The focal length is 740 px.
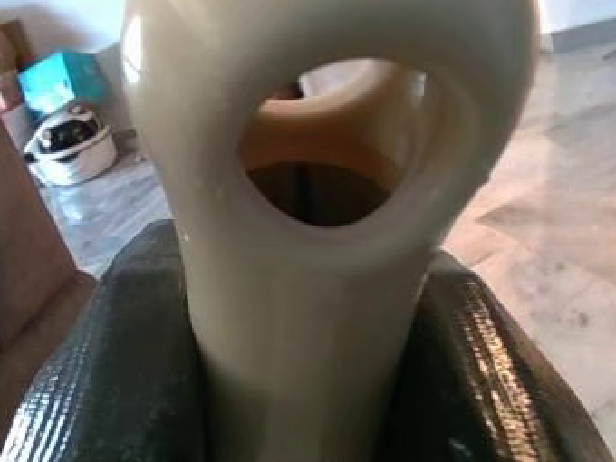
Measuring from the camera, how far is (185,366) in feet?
0.212

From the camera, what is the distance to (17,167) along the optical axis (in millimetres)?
937

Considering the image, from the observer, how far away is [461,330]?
0.241 ft

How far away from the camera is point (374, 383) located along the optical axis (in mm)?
68

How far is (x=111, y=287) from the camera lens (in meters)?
0.077

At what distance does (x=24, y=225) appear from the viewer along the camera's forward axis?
0.933 m

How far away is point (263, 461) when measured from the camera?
7.5 centimetres

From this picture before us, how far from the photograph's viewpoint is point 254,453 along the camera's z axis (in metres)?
0.074

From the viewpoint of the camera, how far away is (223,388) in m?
0.068
